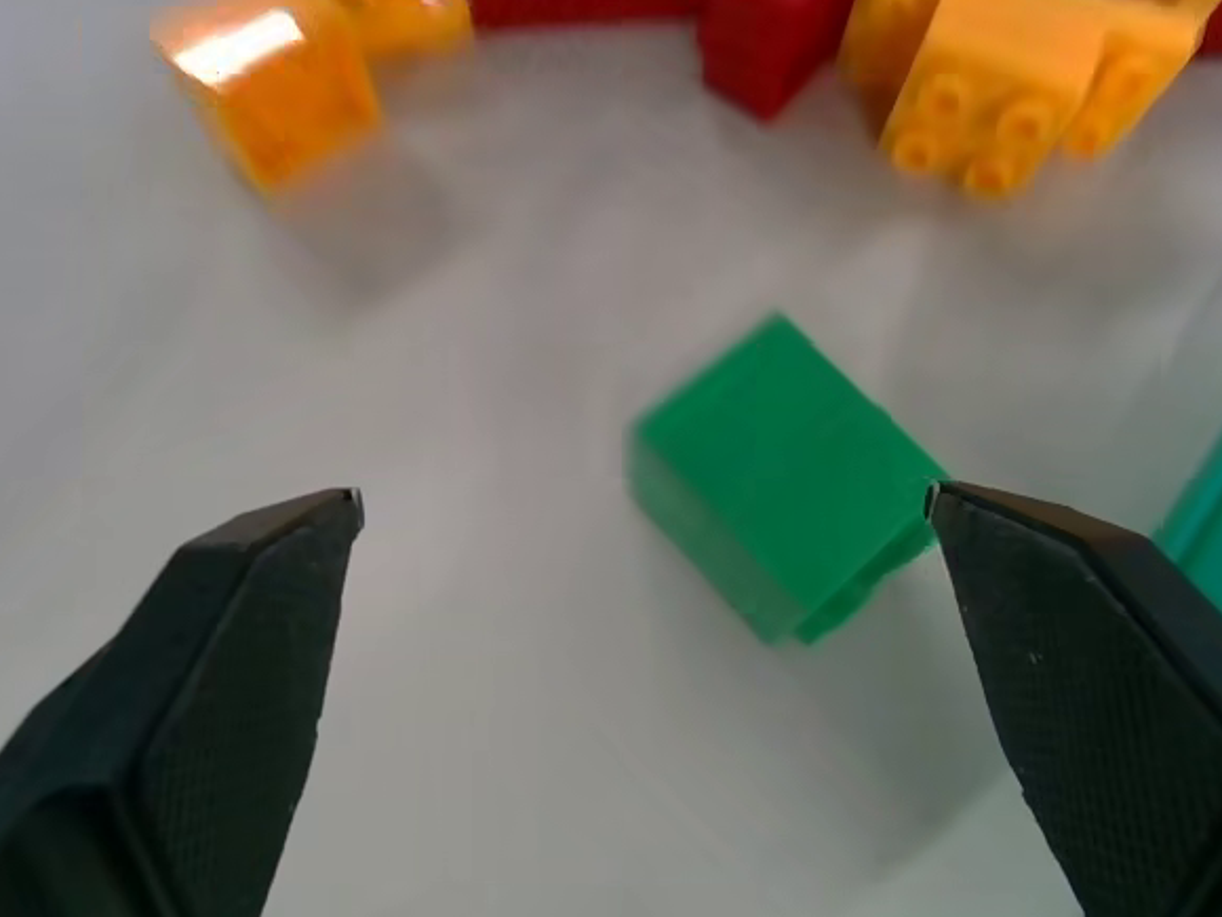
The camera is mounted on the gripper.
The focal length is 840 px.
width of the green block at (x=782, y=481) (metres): 0.043
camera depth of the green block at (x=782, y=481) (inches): 4.9
